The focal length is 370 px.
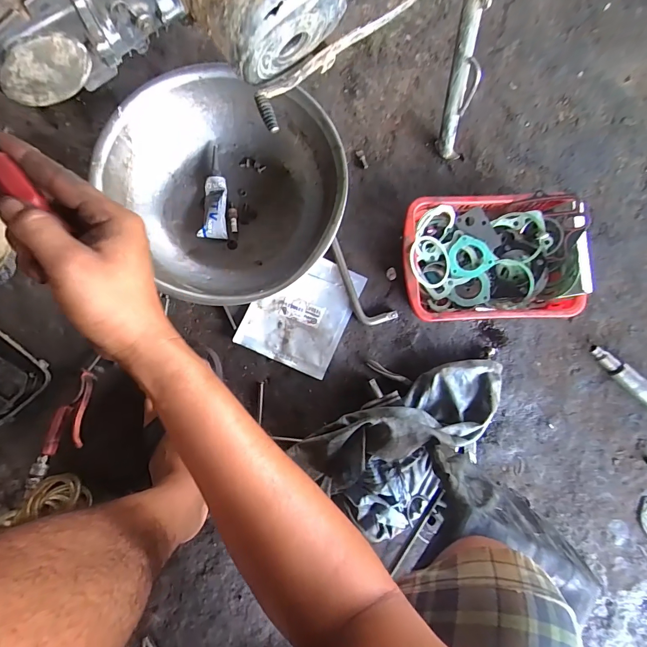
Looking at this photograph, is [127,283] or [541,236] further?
[541,236]

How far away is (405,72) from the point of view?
673mm

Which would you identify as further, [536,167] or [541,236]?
[536,167]

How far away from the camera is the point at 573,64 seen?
679mm

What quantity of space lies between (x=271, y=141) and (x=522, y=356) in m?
0.56

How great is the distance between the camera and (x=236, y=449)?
10.72 inches

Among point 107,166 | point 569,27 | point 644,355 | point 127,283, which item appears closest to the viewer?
point 127,283

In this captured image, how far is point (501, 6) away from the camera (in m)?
0.69

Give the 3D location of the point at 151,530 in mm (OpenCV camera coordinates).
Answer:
(-161, 194, 345)

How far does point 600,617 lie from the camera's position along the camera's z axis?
1.885ft

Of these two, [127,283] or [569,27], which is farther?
[569,27]

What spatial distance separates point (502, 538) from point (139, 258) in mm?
450

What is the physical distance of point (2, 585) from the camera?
0.17m

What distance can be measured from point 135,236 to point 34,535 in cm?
20.0

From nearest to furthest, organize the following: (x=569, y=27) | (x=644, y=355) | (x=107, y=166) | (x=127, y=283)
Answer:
(x=127, y=283)
(x=107, y=166)
(x=644, y=355)
(x=569, y=27)

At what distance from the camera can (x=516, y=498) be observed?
0.50 meters

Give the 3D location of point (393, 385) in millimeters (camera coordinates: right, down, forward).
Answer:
(113, 100, 596)

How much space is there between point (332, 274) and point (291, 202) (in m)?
0.14

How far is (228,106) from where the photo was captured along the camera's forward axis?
616 millimetres

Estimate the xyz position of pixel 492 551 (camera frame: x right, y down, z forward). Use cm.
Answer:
(14.1, 19.1, 30.9)

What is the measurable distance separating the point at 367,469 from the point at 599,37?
34.78 inches

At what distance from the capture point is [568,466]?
594 millimetres

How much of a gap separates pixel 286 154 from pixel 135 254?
0.45 m
